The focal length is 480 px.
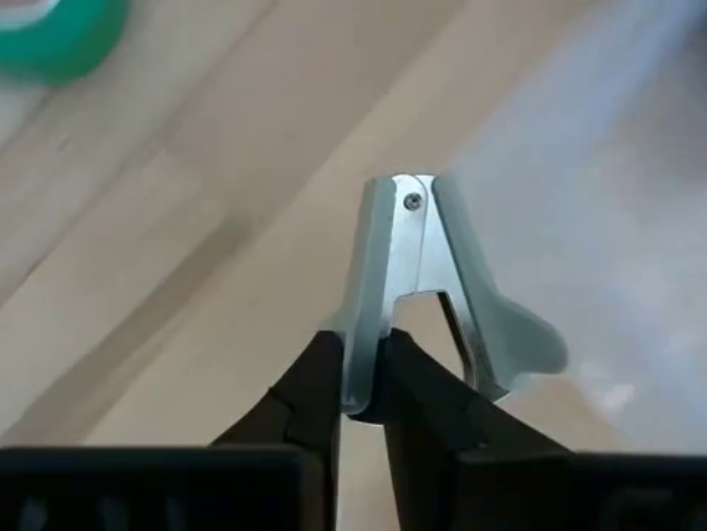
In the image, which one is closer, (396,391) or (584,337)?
(396,391)

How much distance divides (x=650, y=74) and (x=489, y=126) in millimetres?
80

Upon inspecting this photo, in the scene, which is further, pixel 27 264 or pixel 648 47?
pixel 648 47

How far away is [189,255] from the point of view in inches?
6.31

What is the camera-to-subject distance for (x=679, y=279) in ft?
0.748

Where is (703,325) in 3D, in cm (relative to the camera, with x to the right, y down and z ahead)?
(16.2, 2.8, 23.5)

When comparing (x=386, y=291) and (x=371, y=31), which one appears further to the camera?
(x=371, y=31)

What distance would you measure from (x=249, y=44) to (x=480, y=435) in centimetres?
14.8

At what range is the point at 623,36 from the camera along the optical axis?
208 millimetres

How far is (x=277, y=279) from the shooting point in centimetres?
17.1

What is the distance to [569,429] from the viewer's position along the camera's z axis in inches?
8.52

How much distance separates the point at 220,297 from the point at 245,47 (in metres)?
0.086

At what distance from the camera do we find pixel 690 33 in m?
0.215

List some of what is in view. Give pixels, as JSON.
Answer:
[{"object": "silver metal staple remover", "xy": [426, 295]}]

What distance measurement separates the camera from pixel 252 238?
0.167 metres

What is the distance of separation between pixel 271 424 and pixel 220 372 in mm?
111

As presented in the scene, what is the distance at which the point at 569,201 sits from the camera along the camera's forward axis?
206 mm

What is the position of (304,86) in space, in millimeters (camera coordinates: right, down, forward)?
(-18, -63, 168)
